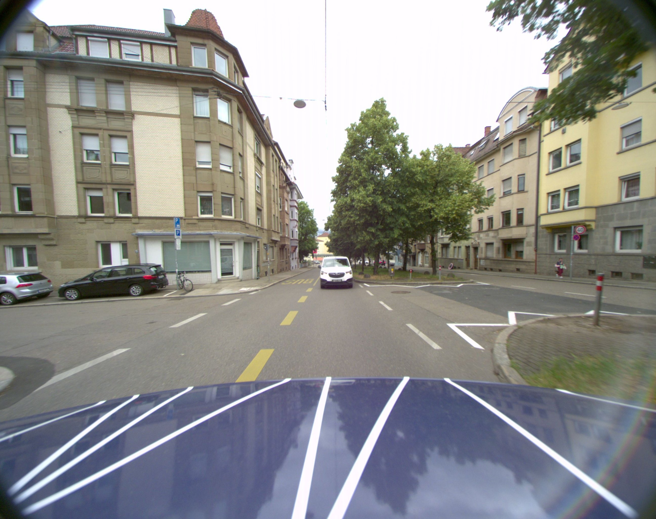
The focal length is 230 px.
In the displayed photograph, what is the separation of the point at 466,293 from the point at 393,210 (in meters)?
7.86

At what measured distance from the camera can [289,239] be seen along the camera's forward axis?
1263 inches

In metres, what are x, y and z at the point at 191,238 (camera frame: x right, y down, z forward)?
(-9.03, -1.52, 15.14)

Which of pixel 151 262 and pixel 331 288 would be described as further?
pixel 151 262

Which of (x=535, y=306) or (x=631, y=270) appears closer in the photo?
(x=535, y=306)

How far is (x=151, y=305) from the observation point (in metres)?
10.6

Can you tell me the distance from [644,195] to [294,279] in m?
24.2

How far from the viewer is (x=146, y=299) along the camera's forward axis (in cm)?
1185

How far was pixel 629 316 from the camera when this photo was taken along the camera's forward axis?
6.31 meters

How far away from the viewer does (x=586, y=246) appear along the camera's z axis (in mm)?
17204

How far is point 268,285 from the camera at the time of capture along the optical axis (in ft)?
52.3

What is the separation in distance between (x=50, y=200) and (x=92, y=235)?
8.91ft

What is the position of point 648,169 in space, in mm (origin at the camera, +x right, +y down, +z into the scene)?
(18416, -5312, 13315)

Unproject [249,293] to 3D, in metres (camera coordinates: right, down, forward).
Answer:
(-4.48, 1.77, 12.87)

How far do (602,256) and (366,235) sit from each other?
15956mm

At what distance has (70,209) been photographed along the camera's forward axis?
13.9 metres

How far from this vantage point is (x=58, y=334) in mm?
6417

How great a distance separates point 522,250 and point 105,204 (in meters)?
35.8

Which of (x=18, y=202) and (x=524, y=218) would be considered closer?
(x=18, y=202)

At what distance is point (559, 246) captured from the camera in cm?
1887

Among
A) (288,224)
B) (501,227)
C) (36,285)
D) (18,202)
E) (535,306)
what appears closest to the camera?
(535,306)

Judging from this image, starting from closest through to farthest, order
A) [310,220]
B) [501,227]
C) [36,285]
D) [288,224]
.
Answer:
1. [36,285]
2. [501,227]
3. [288,224]
4. [310,220]

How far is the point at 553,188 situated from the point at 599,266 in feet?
21.7
